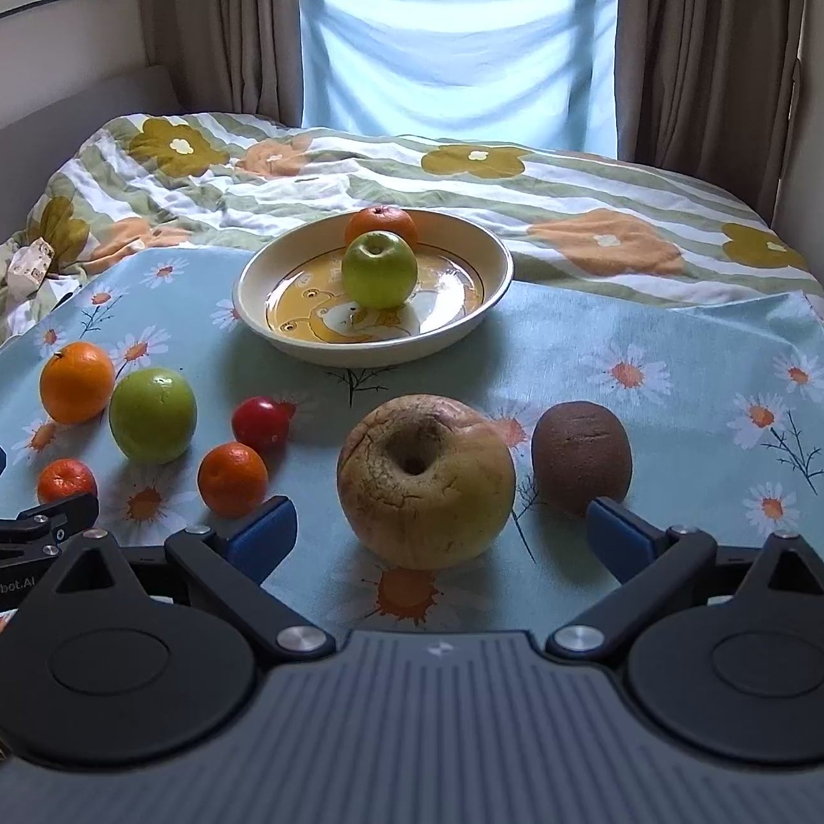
Panning which way, right or left, would carry the green round fruit seen at (153, 407) out of view before it ever reaches the centre?
right
Suppose the big wrinkled brown apple seen at (424, 468) gets carried past the tangerine seen at (78, 376) to its far side. Would it go right or left across the image?
left
Which direction, right or left, should a viewer glance to move from the big wrinkled brown apple seen at (424, 468) over to the green round fruit seen at (153, 407) in this picture?
left
